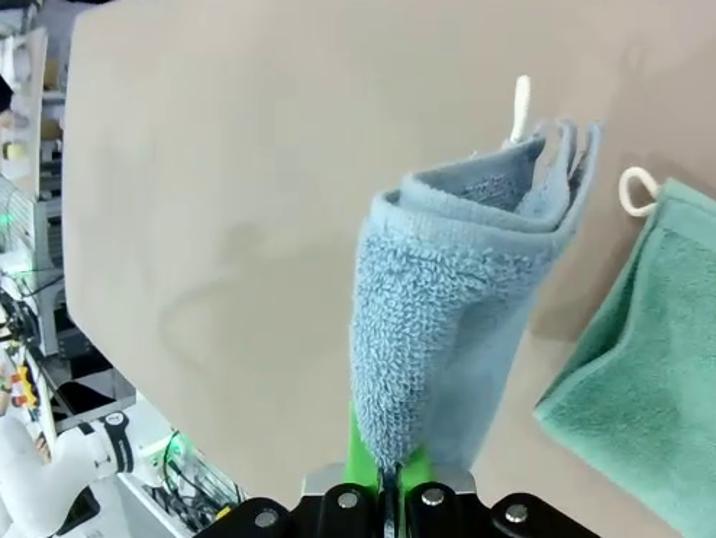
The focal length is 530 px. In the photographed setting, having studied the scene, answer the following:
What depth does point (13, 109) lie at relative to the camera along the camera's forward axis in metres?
1.559

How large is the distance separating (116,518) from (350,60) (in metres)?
3.033

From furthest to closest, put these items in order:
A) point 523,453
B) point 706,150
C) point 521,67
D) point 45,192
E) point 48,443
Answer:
point 48,443 > point 45,192 > point 523,453 > point 521,67 > point 706,150

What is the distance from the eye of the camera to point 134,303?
733mm

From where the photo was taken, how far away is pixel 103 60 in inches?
28.28

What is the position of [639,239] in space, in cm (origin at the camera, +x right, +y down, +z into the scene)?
(15.5, -1.7, 26.1)

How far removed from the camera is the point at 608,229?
29.1cm

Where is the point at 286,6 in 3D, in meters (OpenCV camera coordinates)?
(-0.067, -0.242, 0.441)

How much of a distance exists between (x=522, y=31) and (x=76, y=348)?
2.137m

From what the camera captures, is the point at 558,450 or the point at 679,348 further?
the point at 558,450

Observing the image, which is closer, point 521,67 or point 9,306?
point 521,67

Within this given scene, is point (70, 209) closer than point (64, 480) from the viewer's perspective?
No

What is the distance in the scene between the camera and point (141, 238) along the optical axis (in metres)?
0.686

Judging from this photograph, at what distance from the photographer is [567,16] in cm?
28.4

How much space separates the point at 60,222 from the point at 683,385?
2.004 metres

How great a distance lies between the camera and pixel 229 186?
528 millimetres

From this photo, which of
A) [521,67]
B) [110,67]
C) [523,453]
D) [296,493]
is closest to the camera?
[521,67]

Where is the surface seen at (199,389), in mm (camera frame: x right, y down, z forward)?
(-203, 152, 638)

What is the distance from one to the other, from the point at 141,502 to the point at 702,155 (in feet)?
4.142

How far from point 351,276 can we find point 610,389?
0.231 meters

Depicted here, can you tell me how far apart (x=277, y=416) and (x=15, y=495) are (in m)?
0.598

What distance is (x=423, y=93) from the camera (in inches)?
14.27

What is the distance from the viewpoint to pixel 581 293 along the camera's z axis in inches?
12.09
